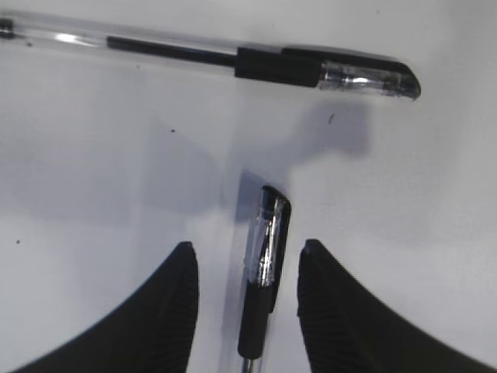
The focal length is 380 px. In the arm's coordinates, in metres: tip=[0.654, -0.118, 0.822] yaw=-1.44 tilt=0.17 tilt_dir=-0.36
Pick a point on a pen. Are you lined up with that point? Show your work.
Pen: at (265, 256)
Spot straight below the gripper: (239, 217)
Gap right in the image ≈ 0.009 m
Gap up in the image ≈ -0.013 m
Image right, in the arm's axes = (cos(yaw), sin(yaw)) = (cos(-1.44), sin(-1.44)) = (0.130, -0.991)
Image up, in the arm's axes = (-sin(yaw), cos(yaw)) = (0.991, 0.130)
Move = gap right * image right + gap up * image up = 0.009 * (0.130, -0.991) + (-0.013) * (0.991, 0.130) = (-0.012, -0.011) m
Goal = tip + move = (0.654, -0.118) + (-0.012, -0.011) = (0.642, -0.129) m
Length of the move = sqrt((-0.012)^2 + (-0.011)^2) = 0.016 m
Lined up (within 0.02 m)? 0.016 < 0.02, so yes
